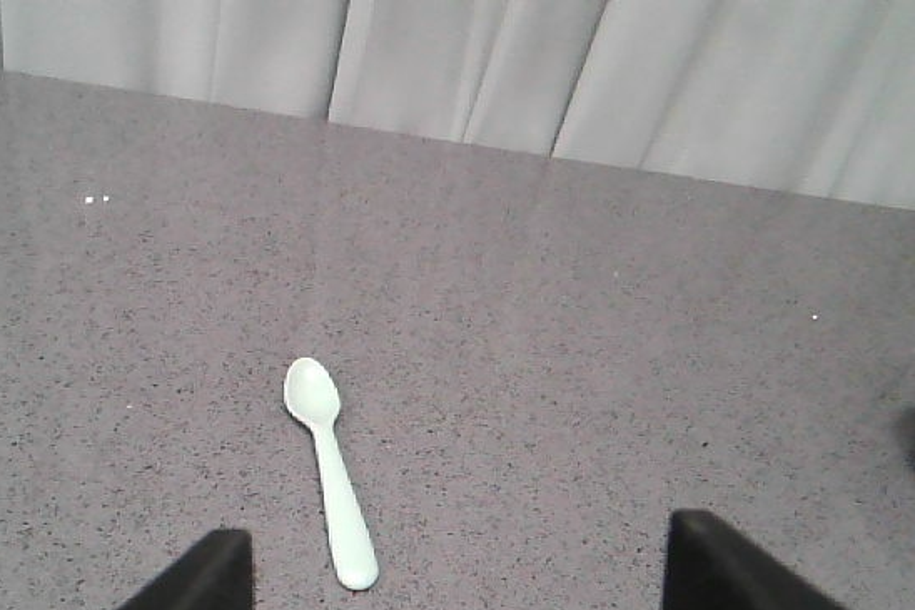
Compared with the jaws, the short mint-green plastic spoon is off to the left.
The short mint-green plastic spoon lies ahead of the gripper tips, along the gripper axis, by 30.7 cm.
